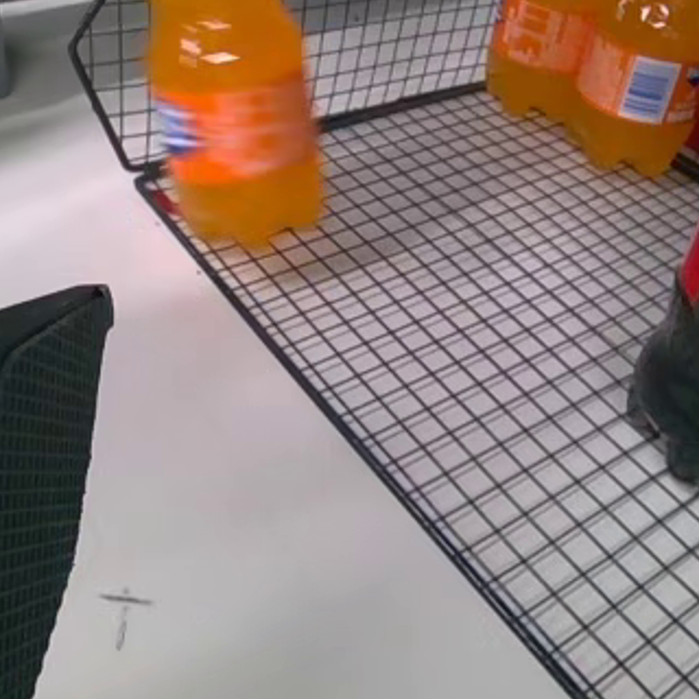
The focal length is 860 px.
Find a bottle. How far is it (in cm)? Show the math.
Location: (226, 90)
Edges: (147, 77), (304, 51)
Span in the image = √((304 − 147)² + (77 − 51)²) = 159 px
True span ≈ 5.7 cm
Distance from the camera = focal length × true span / span in the image = 860 × 5.7 / 159 = 30.8 cm
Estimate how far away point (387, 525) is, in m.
0.26
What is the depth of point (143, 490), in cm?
26.4
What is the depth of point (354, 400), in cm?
30.2
